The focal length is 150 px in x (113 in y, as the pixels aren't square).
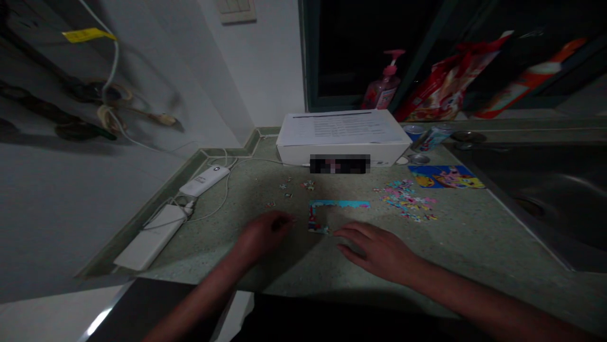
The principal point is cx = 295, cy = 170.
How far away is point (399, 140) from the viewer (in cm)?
36.6

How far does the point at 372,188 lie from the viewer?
1.340 ft

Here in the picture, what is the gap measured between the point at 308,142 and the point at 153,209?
1.614ft

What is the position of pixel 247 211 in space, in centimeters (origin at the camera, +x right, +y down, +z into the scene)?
(-13.0, 14.6, 39.8)

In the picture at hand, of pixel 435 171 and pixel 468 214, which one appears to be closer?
pixel 468 214

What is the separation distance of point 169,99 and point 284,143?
319 millimetres

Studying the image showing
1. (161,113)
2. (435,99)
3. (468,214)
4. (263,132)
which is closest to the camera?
(468,214)

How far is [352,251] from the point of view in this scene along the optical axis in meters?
0.264

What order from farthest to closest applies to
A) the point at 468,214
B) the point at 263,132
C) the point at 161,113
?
the point at 263,132, the point at 161,113, the point at 468,214

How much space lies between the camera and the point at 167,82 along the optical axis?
33.0 cm

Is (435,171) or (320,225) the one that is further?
(435,171)

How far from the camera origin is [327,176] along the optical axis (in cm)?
45.1

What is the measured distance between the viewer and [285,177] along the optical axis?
0.469m

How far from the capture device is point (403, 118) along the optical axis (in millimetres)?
549

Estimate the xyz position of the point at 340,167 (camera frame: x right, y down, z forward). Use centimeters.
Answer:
(13.4, -1.3, 43.6)

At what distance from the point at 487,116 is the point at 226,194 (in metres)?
0.944

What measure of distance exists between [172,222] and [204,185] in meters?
0.142

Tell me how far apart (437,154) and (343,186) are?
34.9 cm

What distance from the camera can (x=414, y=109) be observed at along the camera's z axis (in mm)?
505

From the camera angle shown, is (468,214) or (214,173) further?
(214,173)

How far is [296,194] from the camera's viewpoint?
41.7cm

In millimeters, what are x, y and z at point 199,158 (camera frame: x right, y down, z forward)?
(-353, -59, 541)

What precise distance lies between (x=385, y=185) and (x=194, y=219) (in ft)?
1.773
